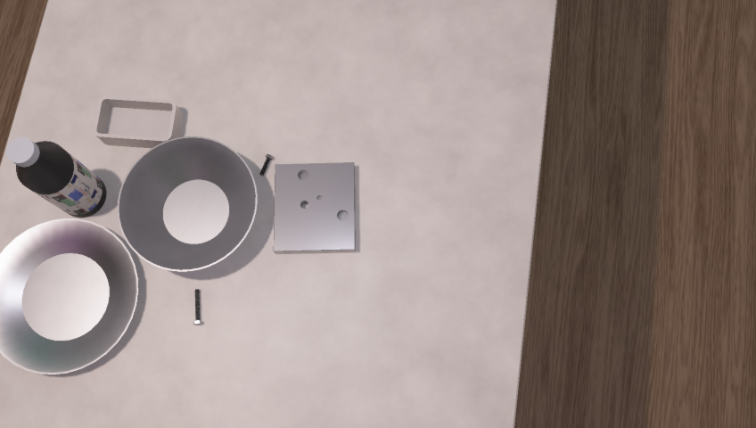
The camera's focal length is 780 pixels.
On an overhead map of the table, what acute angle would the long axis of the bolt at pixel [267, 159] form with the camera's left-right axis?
70°
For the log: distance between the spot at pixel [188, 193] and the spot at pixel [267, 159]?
109 mm
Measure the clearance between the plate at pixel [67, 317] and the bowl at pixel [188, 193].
23 mm
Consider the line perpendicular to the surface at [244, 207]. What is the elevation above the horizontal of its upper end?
47°
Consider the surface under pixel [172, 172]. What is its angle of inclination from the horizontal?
39°
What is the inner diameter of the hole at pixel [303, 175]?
14 mm
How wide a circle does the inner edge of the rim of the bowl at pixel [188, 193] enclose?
166 mm
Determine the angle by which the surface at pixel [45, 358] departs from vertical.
65°
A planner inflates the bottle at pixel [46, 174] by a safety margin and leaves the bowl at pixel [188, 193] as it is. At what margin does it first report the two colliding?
36 mm
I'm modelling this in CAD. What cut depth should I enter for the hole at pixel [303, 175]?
9 mm
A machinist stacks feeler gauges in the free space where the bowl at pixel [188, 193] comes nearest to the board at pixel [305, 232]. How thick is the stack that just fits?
31 mm
